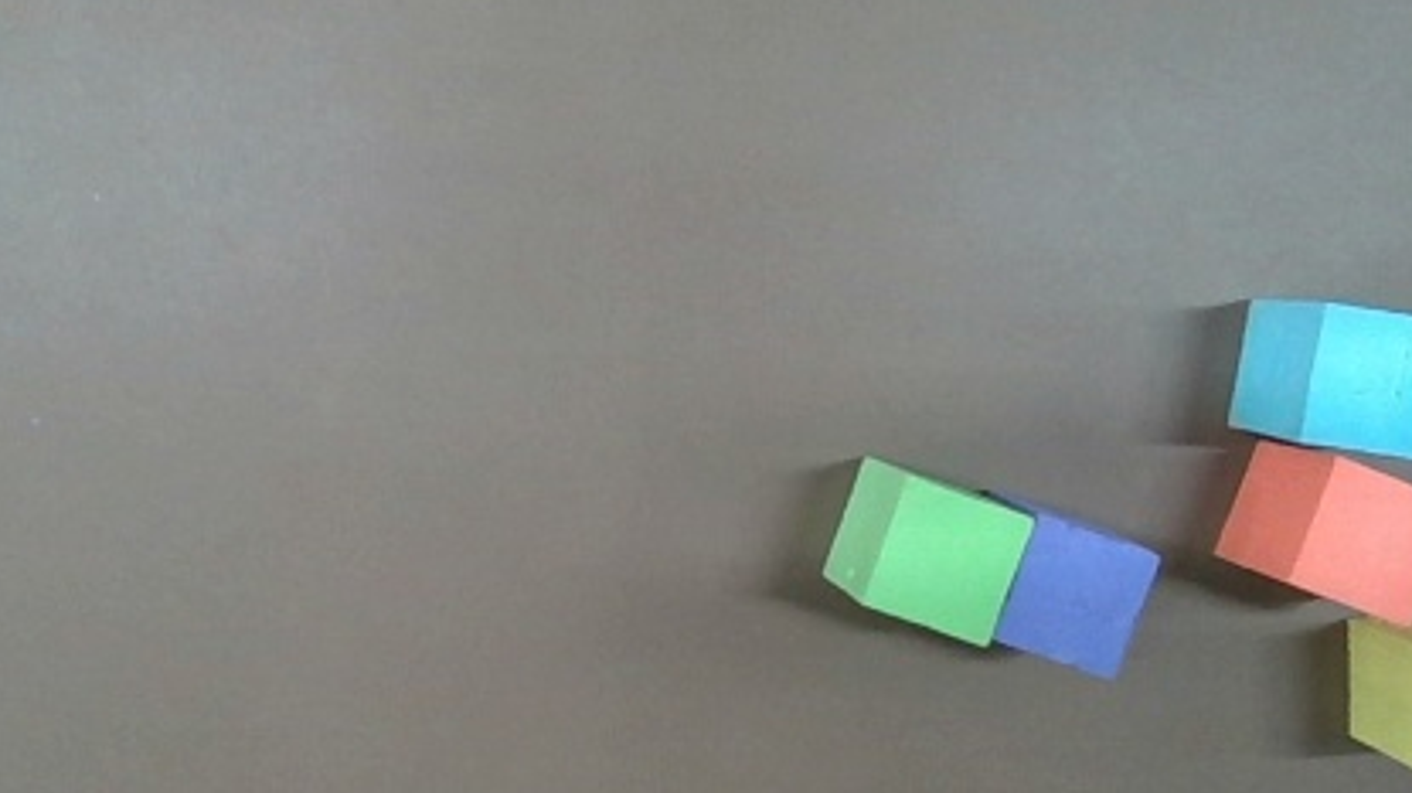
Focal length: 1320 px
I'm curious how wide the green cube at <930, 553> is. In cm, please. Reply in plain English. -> In reality, the green cube at <930, 553> is 7.6 cm wide.
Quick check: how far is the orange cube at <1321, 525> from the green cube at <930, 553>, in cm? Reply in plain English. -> In the real scene, the orange cube at <1321, 525> and the green cube at <930, 553> are separated by 17.3 cm, point to point.
